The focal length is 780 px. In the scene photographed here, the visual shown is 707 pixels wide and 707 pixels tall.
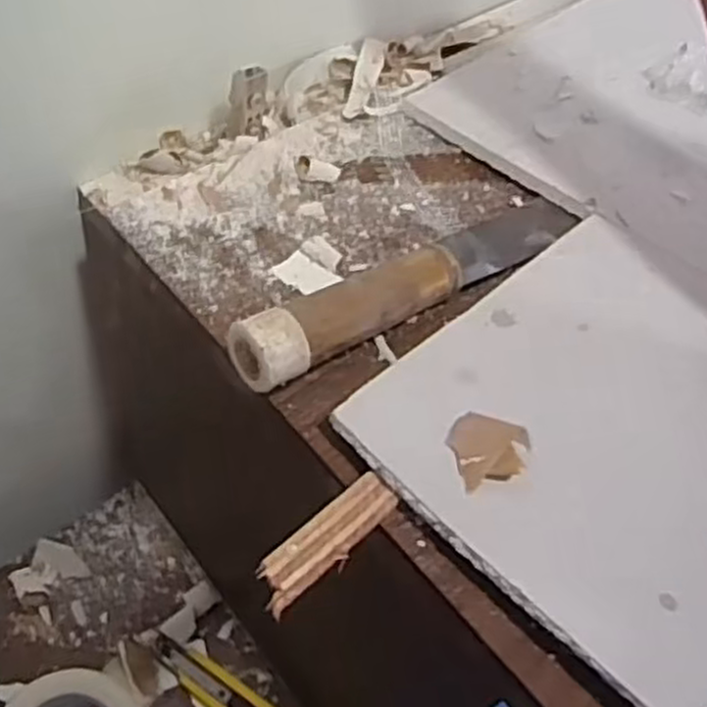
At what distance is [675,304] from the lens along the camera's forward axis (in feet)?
1.421

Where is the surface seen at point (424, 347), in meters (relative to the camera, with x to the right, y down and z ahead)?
(0.033, -0.004, 0.397)

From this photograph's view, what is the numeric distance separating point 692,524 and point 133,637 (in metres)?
0.461

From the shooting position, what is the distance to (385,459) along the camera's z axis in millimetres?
350

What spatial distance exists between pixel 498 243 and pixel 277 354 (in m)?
0.169

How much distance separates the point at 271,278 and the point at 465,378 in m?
0.116

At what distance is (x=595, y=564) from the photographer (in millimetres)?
334

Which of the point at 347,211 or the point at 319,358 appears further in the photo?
the point at 347,211

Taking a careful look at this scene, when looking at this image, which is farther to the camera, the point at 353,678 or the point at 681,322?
the point at 353,678

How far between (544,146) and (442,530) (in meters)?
0.276

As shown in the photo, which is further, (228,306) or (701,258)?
(701,258)

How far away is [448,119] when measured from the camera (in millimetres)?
516

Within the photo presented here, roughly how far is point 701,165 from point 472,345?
0.714 feet

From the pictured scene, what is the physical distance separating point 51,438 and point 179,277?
30.0 centimetres

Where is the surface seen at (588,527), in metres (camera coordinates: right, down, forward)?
(0.093, 0.069, 0.344)

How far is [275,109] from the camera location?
53.0 cm

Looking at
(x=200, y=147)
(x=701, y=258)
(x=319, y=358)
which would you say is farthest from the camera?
(x=200, y=147)

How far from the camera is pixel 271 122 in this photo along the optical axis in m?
0.514

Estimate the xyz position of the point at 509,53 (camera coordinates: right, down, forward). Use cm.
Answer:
(11.2, -22.0, 57.7)

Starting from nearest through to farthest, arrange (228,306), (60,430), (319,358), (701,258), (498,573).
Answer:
1. (498,573)
2. (319,358)
3. (228,306)
4. (701,258)
5. (60,430)

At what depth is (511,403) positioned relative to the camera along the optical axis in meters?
0.380

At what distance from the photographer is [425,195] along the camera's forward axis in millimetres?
484

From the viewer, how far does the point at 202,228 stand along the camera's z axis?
0.440 meters
